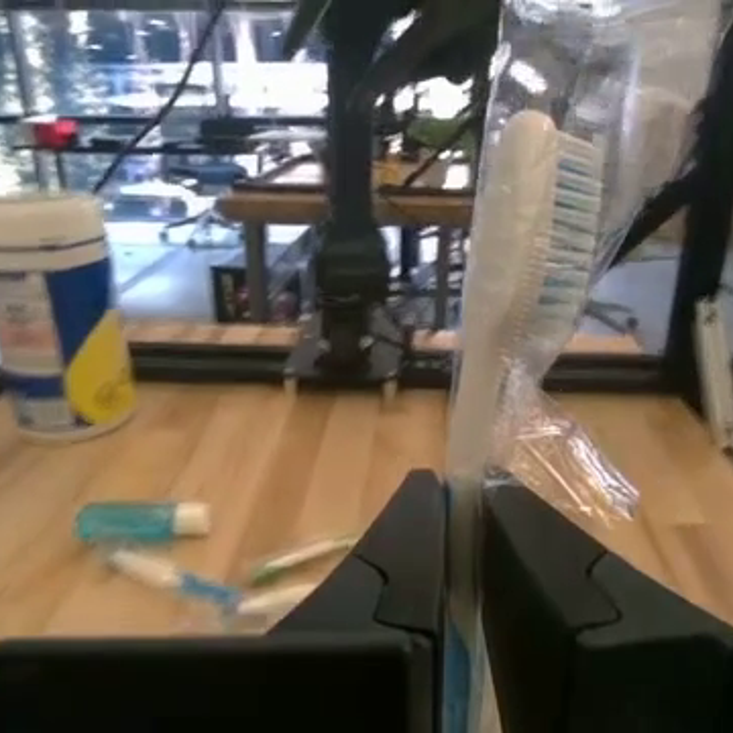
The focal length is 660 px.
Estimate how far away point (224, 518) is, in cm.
49.8
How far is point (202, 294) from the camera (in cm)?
363.5
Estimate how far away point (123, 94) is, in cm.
428.6
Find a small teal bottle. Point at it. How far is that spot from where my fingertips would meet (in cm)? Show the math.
Where the fingertips would meet: at (462, 488), depth ≈ 11.0 cm
Small teal bottle: at (133, 522), depth ≈ 46.7 cm
Forward = object depth − fingertip depth = 46.7 − 11.0 = 35.7 cm
Right of the fingertips ≈ -20.0 cm
Down from the fingertips ≈ 8.7 cm
Straight-line distance = √(forward² + right² + down²) = √(35.7² + (-20.0)² + 8.7²) = 41.8 cm
